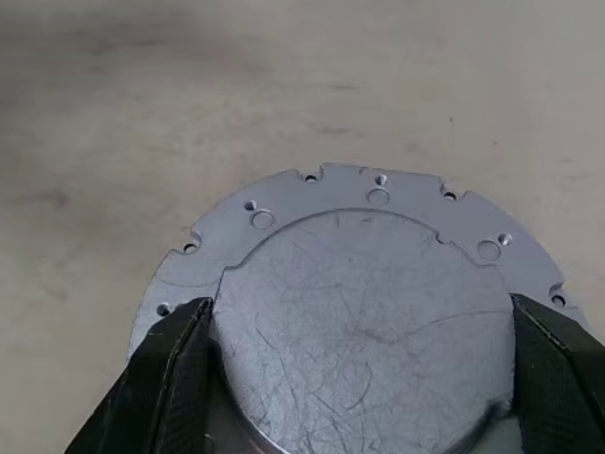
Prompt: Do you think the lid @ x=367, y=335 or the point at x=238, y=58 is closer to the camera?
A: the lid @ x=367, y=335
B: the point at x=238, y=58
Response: A: the lid @ x=367, y=335

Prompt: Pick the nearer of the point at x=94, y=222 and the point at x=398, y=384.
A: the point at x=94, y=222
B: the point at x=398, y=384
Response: B: the point at x=398, y=384

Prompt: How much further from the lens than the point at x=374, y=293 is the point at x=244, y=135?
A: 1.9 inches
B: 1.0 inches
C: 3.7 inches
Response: C: 3.7 inches

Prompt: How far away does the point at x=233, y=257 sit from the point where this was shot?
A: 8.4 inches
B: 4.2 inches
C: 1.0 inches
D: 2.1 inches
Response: B: 4.2 inches

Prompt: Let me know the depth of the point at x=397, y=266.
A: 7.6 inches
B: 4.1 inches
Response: B: 4.1 inches

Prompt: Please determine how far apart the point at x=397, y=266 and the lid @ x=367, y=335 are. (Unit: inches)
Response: 0.6 inches

